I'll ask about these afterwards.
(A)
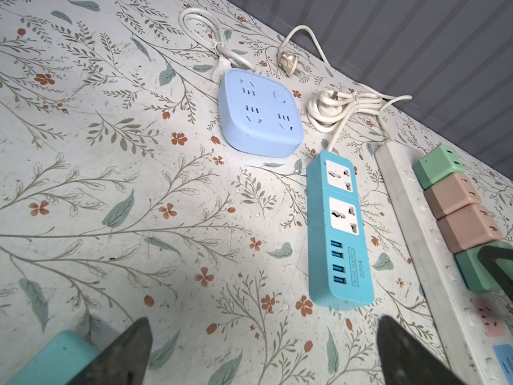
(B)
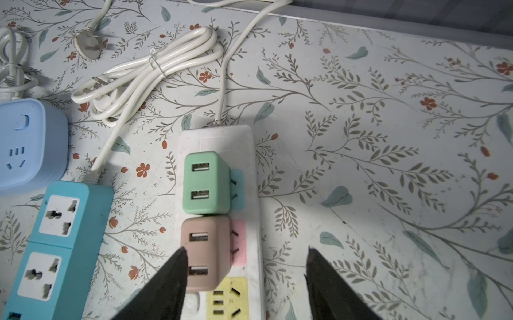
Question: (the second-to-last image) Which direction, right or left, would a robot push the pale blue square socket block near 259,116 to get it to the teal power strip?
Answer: Right

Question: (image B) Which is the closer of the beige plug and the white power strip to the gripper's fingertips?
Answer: The beige plug

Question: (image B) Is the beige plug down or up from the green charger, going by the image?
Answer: Down

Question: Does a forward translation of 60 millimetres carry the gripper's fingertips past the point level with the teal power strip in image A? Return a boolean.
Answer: False

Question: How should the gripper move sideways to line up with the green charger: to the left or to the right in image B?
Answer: Left

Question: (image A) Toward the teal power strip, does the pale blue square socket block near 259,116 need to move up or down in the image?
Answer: Down

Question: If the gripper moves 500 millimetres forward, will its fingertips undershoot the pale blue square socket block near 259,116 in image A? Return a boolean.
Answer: False

